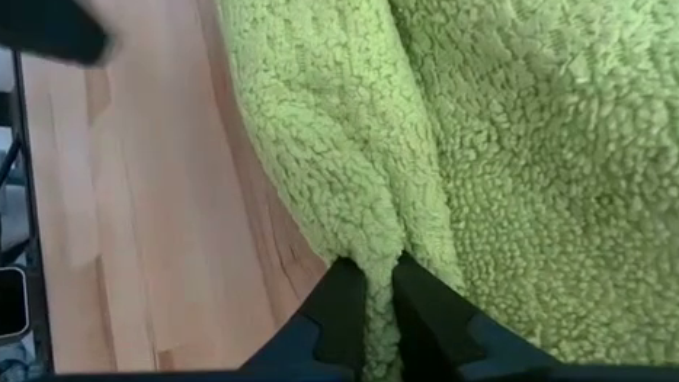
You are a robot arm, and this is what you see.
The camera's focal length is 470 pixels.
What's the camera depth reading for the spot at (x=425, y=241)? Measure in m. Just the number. 0.105
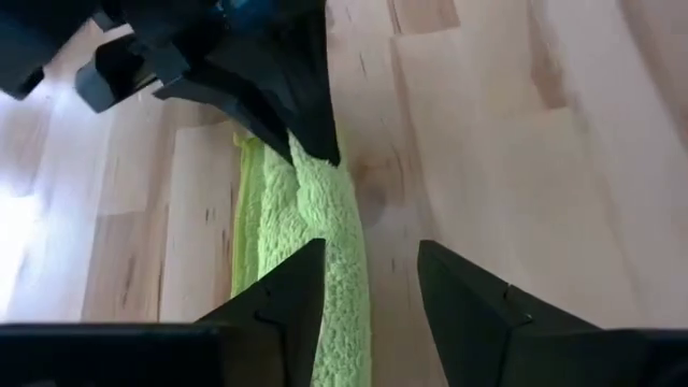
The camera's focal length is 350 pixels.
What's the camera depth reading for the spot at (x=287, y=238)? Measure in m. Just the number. 0.154
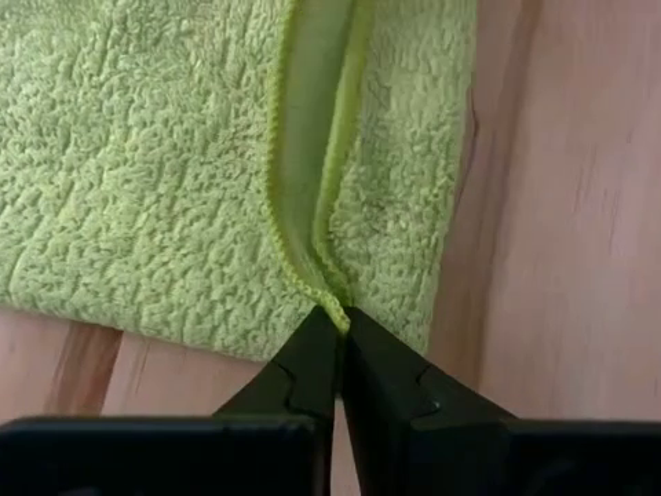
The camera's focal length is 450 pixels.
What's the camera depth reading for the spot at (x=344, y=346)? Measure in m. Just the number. 0.088
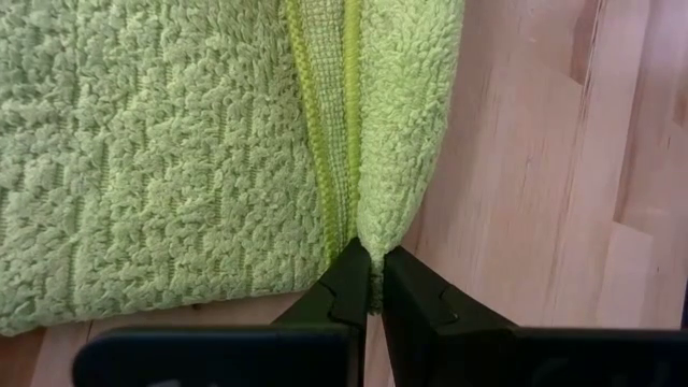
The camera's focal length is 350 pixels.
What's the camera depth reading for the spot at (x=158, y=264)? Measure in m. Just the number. 0.085
